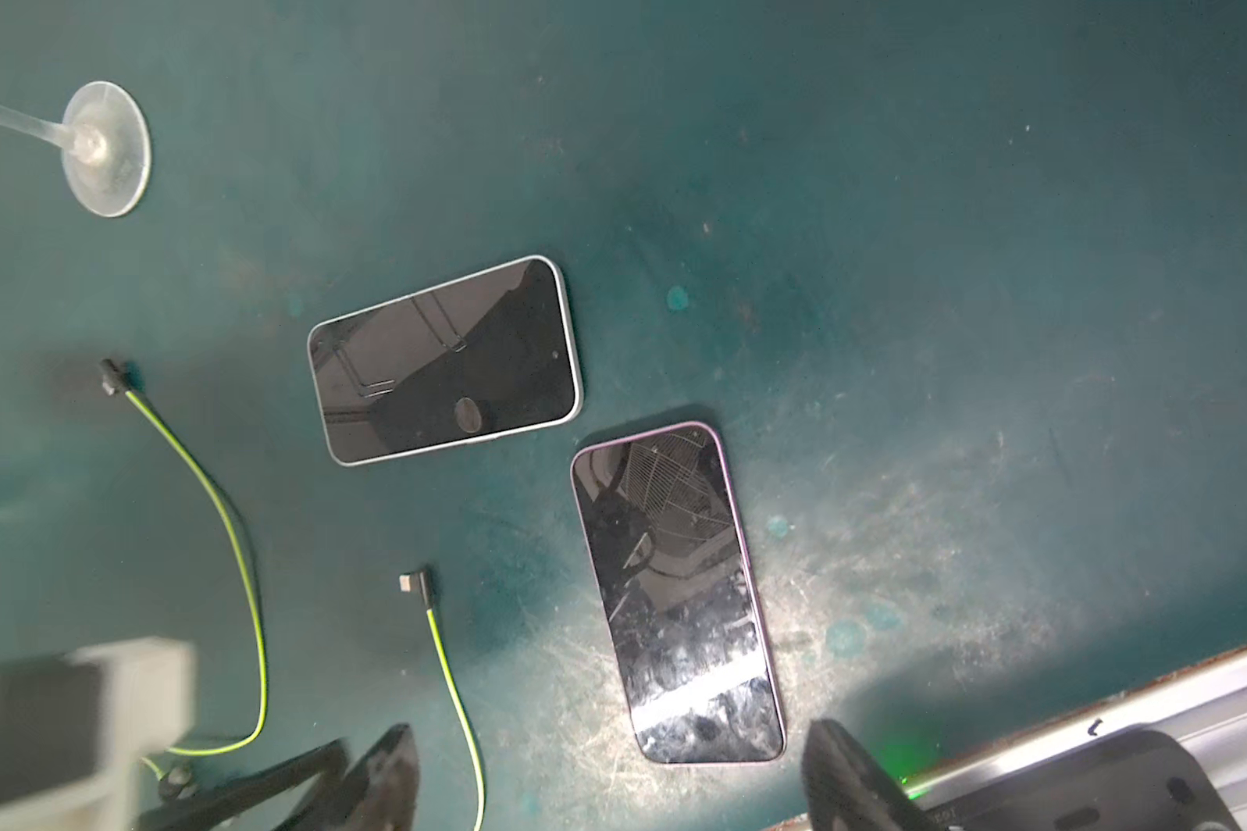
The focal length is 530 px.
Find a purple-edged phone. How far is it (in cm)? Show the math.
Location: (664, 535)
Endpoints: (639, 434), (720, 762)
Apparent size = √((720 − 639)² + (762 − 434)²) = 338 px
Physical size ≈ 15.0 cm
Distance = focal length × physical size ÷ apparent size = 530 × 15.0 ÷ 338 = 23.5 cm
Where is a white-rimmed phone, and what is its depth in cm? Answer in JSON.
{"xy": [450, 365], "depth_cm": 26.6}
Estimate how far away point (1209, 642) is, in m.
0.19
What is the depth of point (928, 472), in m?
0.21
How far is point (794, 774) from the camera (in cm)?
24.1
